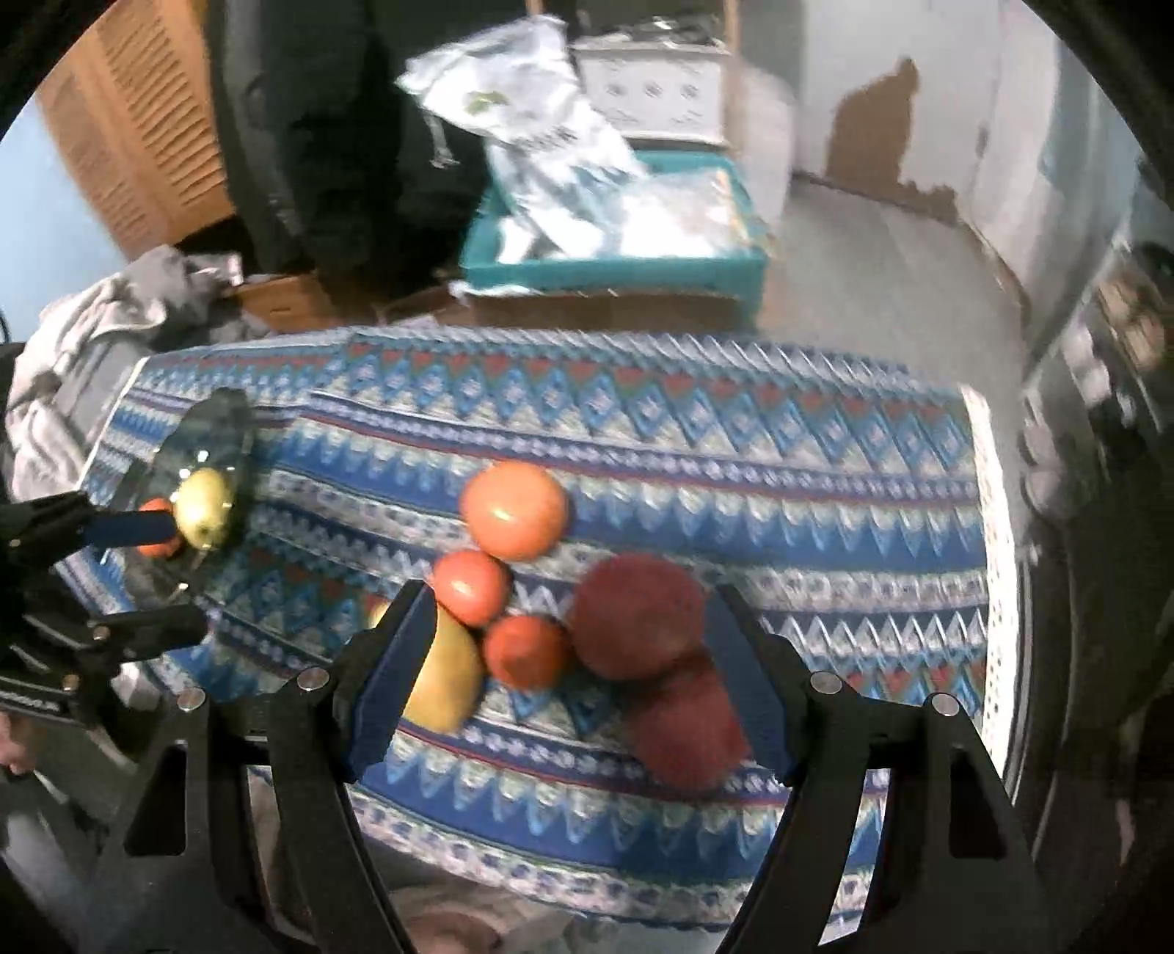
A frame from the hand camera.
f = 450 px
gripper opening for the big orange fruit at (513, 509) (mm) ... 63
the yellow apple observed depth (mm) ... 293
est. distance the big orange fruit at (513, 509) to the small orange fruit at (525, 649) (mm) ... 81
